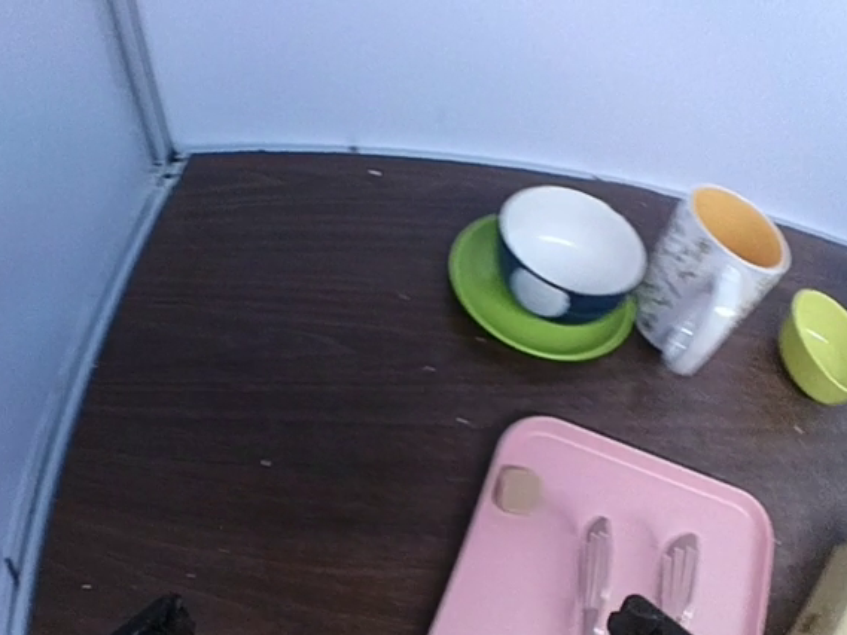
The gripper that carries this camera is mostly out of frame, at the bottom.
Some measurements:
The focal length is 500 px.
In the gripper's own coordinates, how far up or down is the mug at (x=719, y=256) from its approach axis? 4.2 centimeters up
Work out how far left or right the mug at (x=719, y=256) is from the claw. 20.8 centimeters to the right
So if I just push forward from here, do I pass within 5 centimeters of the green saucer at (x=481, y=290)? no
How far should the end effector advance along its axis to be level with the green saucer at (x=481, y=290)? 30.5 centimeters
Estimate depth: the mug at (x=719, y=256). 27.5 centimeters
